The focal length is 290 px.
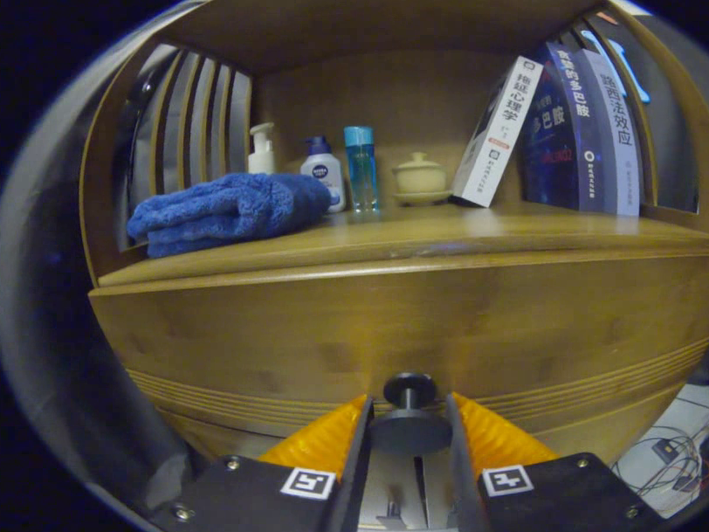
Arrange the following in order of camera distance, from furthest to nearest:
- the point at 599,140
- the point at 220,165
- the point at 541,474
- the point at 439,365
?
the point at 220,165 → the point at 599,140 → the point at 439,365 → the point at 541,474

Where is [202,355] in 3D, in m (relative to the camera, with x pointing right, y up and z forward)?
(-0.098, -0.059, 0.153)

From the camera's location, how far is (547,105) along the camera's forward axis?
0.232 m

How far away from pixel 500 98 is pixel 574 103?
0.085 meters

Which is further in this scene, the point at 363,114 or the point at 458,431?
the point at 363,114

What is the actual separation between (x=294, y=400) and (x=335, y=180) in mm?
341

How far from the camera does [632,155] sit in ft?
0.528

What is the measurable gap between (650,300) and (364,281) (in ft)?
0.549

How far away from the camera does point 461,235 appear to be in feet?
0.409

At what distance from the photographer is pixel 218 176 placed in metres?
0.378

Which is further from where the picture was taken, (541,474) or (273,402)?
(273,402)

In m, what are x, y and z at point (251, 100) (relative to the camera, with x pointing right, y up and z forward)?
(-0.219, 0.366, 0.439)

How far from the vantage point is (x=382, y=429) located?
0.332 feet

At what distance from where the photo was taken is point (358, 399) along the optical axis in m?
0.130

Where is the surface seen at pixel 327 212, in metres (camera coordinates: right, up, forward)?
(-0.040, 0.088, 0.406)

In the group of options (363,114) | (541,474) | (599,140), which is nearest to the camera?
(541,474)

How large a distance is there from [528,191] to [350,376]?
1.275 feet

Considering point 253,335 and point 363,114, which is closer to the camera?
point 253,335

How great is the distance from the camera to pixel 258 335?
0.456 ft

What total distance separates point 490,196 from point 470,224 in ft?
0.458

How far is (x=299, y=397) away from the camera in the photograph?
14.4cm

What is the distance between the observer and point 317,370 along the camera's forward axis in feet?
0.451

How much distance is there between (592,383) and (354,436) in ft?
0.473
